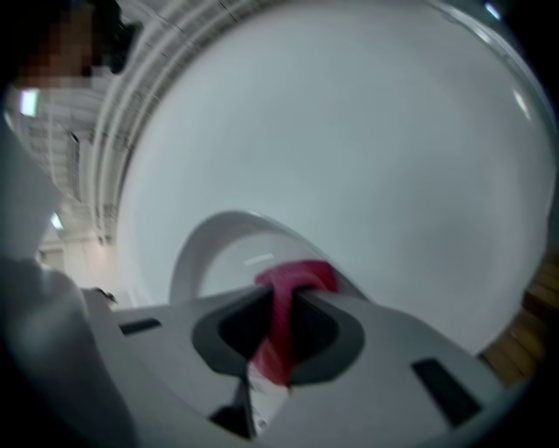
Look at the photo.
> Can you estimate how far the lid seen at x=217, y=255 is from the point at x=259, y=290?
My estimate is 15.2 centimeters.
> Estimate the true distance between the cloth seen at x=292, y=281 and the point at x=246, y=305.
4.3 centimeters or so.
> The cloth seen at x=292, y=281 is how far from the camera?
About 9.9 centimeters from the camera.
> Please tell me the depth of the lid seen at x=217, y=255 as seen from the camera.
The depth is 21.0 centimeters.
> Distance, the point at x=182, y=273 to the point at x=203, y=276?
About 4.1 centimeters apart.
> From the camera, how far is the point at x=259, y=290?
It's 9.1 centimeters away.
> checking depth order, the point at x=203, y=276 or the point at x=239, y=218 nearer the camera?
Should be the point at x=239, y=218.
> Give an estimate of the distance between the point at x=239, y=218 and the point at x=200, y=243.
The distance is about 9.9 centimeters.
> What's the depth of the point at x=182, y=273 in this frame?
Approximately 20.3 centimeters.
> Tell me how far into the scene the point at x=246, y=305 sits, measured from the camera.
Around 6.8 centimeters.
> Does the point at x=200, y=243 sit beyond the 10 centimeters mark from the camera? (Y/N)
Y
